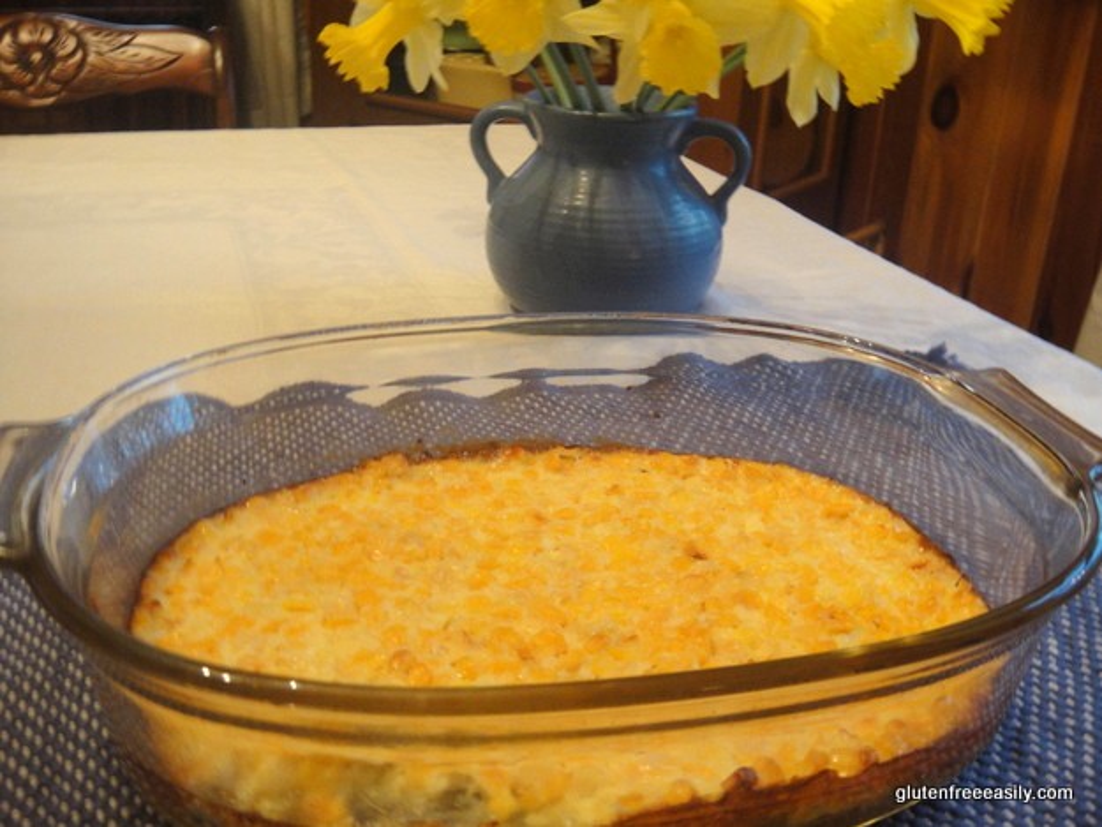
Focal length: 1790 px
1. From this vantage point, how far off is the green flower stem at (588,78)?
73.2 cm.
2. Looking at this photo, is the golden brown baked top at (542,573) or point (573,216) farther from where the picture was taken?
Point (573,216).
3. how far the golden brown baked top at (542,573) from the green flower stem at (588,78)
23.6 cm.
